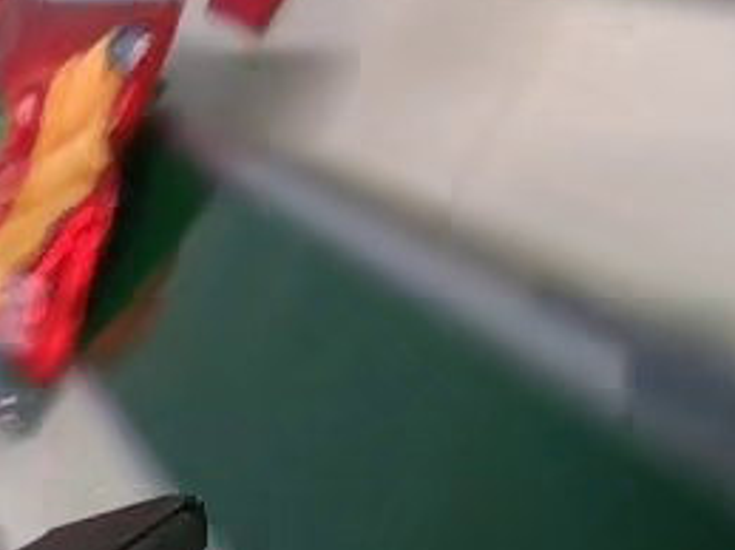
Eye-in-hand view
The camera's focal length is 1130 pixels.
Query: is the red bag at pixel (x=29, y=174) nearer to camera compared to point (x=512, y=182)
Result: No.
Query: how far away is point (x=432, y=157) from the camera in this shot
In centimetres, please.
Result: It's roughly 39.7 centimetres from the lens.
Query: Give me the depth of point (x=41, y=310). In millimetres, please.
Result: That's 469 millimetres.
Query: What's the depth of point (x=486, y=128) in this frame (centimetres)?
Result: Point (x=486, y=128) sits about 38.0 centimetres away.
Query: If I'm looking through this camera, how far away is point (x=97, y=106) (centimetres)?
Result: About 46.9 centimetres from the camera.
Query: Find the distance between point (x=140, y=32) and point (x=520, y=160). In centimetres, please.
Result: Roughly 18.3 centimetres in a straight line.
